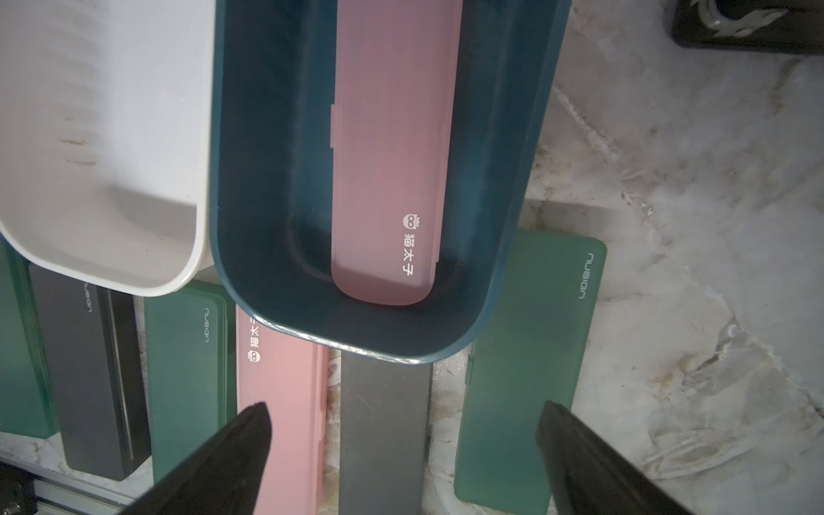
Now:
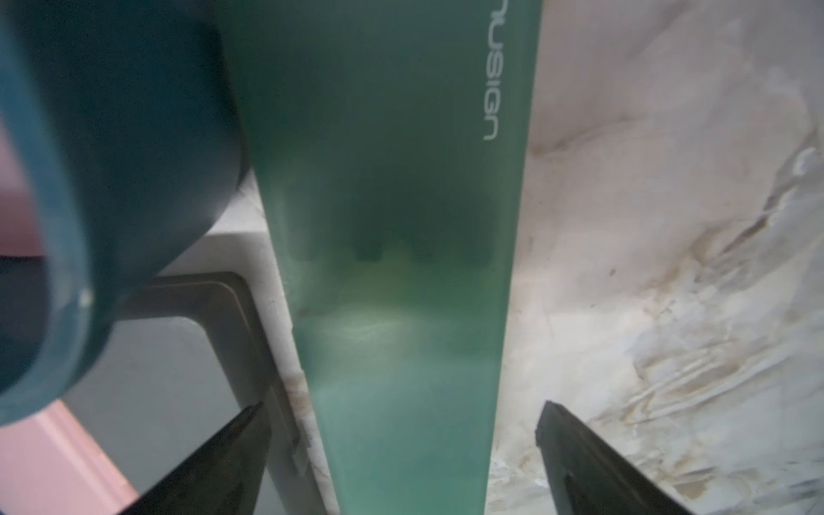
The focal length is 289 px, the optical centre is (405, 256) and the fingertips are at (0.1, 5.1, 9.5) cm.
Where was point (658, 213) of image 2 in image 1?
[657, 341]
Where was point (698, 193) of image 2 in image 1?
[678, 335]
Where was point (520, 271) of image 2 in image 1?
[583, 357]
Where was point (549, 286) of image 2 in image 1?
[597, 369]
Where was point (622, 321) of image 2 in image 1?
[639, 400]
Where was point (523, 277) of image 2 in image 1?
[584, 360]
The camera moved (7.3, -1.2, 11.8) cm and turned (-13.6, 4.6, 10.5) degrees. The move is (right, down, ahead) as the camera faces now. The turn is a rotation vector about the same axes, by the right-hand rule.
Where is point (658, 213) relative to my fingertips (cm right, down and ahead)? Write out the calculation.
In image 1: (657, 341)
Lens distortion: small
Without the rotation = (657, 341) rotated by (13.6, -4.6, -10.5) degrees = (618, 227)
Shift in x = 618 - 658 = -40 px
Pixels from centre = 618 - 405 = 213 px
Depth = (focal length * move right - pixels from centre * move ahead) / shift = (289 * 7.3 - 213 * 11.8) / (-40) = (2109.7 - 2513.4) / (-40) = -403.7 / (-40) = 10.1 cm
Right of the camera = (x - centre x) * depth / focal length = (658 - 405) * 10.1 / 289 = 8.8 cm
Down from the camera = (y - centre y) * depth / focal length = (213 - 256) * 10.1 / 289 = -1.5 cm
Offset = (right, down, depth) - fingertips = (8.8, -1.5, 10.1) - (0.1, 5.1, 9.5) = (8.7, -6.6, 0.6) cm
If I closed now, would that point be between the fingertips? no
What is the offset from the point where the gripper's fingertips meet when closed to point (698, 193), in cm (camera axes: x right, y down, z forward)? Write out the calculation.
In image 1: (678, 335)
Lens distortion: small
Without the rotation = (678, 335) rotated by (13.6, -4.6, -10.5) degrees = (636, 218)
Shift in x = 636 - 698 = -62 px
Pixels from centre = 636 - 405 = 231 px
Depth = (focal length * move right - pixels from centre * move ahead) / shift = (289 * 7.3 - 231 * 11.8) / (-62) = (2109.7 - 2725.8) / (-62) = -616.1 / (-62) = 9.9 cm
Right of the camera ~ 10.1 cm
Down from the camera ~ -2.0 cm
Offset = (right, down, depth) - fingertips = (10.1, -2.0, 9.9) - (0.1, 5.1, 9.5) = (10.0, -7.1, 0.4) cm
If I closed now, would that point be between the fingertips? no
